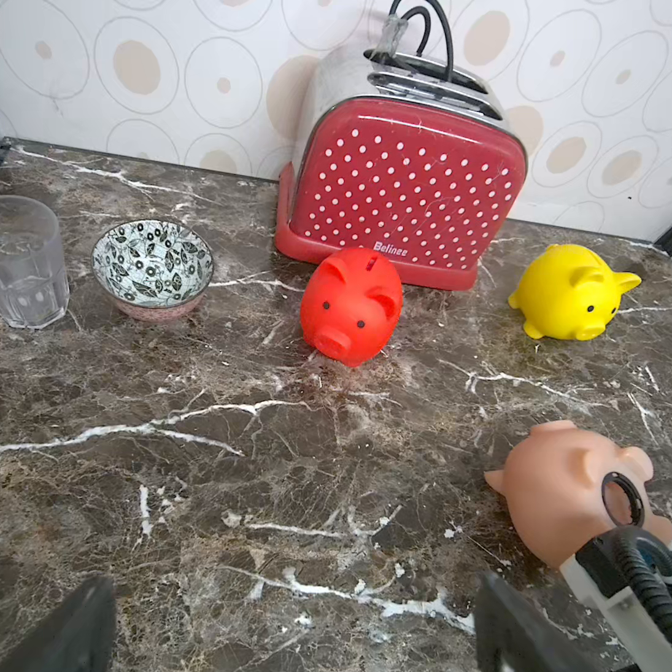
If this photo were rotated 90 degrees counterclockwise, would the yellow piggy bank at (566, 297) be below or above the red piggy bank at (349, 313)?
above
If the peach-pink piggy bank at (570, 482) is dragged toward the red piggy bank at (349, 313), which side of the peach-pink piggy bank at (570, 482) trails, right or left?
right
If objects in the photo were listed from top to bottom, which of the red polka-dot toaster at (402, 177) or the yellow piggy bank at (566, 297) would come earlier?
the red polka-dot toaster
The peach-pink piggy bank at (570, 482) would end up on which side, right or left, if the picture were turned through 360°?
right
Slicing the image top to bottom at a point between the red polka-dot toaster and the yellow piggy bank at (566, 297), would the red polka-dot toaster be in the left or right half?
left
